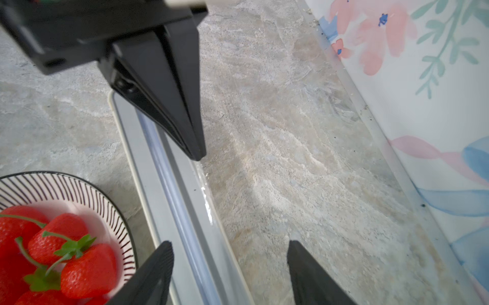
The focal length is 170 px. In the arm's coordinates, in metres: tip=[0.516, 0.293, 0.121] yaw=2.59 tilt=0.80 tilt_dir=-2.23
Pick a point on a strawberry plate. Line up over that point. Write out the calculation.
Strawberry plate: pixel (53, 192)
Spot straight below the gripper: (224, 232)
Gap right in the picture ≈ -0.171 m
Gap up in the picture ≈ 0.036 m
Picture right, in the arm's axes = (cos(yaw), sin(yaw)) = (cos(2.59), sin(2.59)) = (-0.852, 0.524)
Picture up, in the arm's axes = (-sin(yaw), cos(yaw)) = (-0.524, -0.852)
Move = gap right × picture right + gap up × picture up = -0.171 × (-0.852, 0.524) + 0.036 × (-0.524, -0.852) = (0.127, -0.120) m
Target = tip + move = (0.516, 0.293) + (0.127, -0.120) = (0.643, 0.173) m
Length of the move = √(0.127² + (-0.120)²) = 0.175 m
Lined up before moving (within 0.02 m)? 0.175 ≥ 0.02, so no
